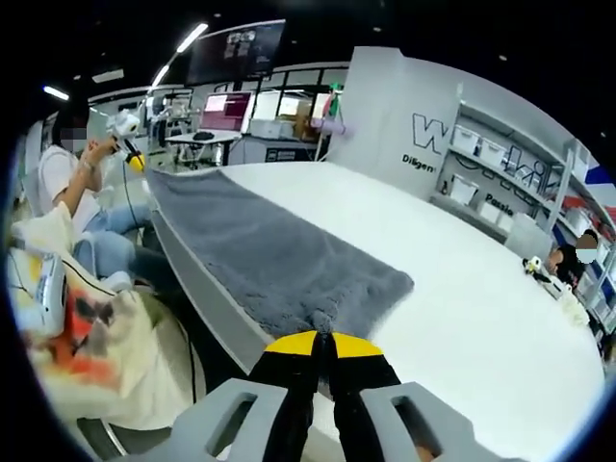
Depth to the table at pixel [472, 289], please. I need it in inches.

15.2 in

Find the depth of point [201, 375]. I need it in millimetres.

296 mm

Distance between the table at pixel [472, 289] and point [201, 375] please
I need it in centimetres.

63.7 cm

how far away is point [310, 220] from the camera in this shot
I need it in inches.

19.5 in

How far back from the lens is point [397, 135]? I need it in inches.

95.3 in

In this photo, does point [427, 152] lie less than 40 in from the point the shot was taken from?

nope

